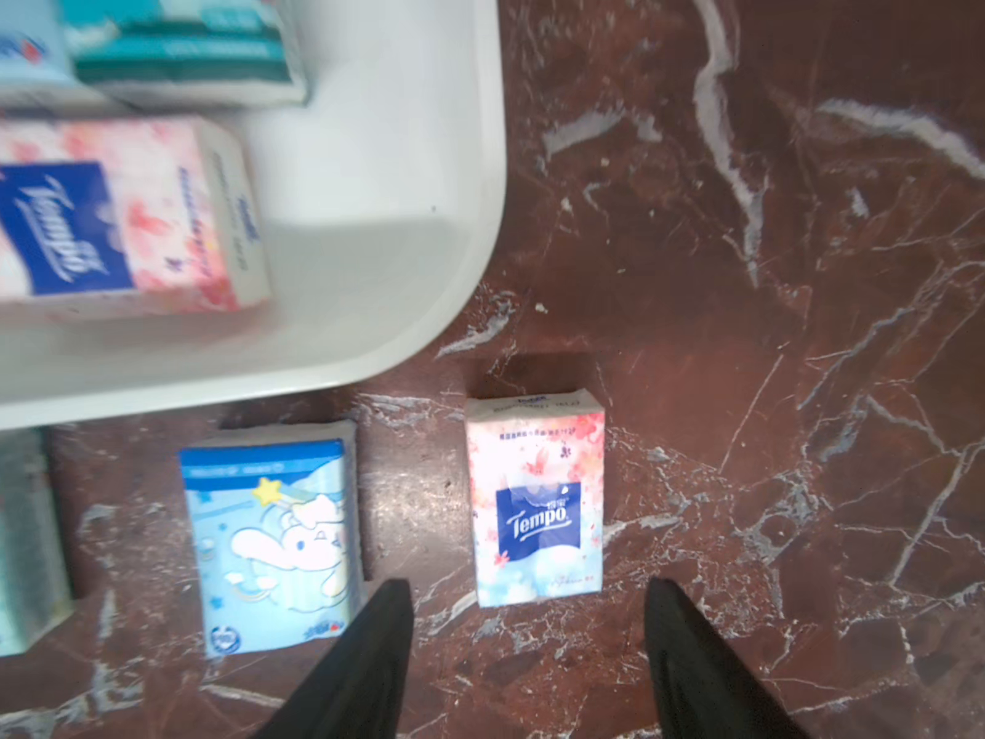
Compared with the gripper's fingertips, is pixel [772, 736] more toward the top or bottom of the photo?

Bottom

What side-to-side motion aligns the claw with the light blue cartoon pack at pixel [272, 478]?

Left 0.089 m

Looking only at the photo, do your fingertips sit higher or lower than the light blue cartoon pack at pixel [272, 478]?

Lower

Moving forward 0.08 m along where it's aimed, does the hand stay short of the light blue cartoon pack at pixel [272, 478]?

No

